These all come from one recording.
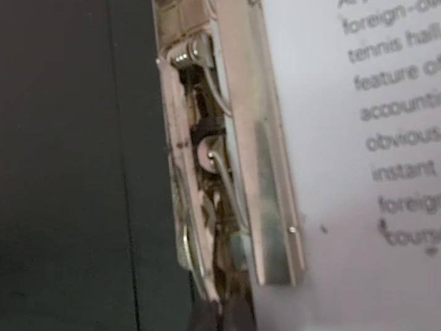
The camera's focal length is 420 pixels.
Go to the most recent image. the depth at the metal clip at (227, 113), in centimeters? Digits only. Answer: 9.4
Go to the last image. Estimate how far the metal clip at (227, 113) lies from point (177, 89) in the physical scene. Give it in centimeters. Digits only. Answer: 1.5
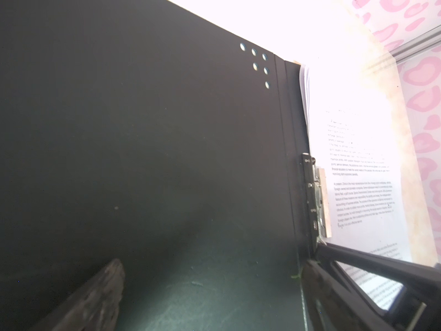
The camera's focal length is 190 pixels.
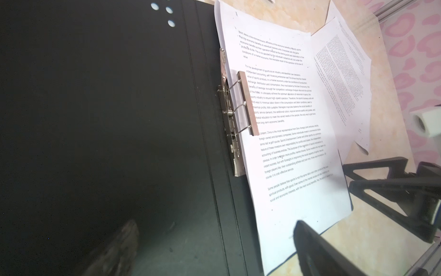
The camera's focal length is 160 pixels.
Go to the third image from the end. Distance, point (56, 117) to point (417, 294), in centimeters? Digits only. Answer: 10.4
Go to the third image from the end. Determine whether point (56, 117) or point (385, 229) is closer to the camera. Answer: point (385, 229)
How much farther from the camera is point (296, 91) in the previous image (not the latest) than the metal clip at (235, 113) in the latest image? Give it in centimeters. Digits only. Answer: 4.2
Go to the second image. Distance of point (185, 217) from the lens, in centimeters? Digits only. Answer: 11.7
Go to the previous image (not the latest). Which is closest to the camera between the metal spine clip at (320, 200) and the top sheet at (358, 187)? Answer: metal spine clip
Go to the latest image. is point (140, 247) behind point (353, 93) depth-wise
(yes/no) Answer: no
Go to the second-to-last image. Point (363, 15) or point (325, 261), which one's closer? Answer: point (325, 261)
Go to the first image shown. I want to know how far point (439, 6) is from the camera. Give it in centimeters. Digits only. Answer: 7.3
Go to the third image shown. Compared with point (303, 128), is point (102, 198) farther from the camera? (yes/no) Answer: no
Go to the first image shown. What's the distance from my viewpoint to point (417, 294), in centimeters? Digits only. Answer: 7.8
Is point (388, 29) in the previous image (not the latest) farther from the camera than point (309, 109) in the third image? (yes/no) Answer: yes
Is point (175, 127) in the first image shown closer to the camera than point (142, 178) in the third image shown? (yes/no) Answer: yes
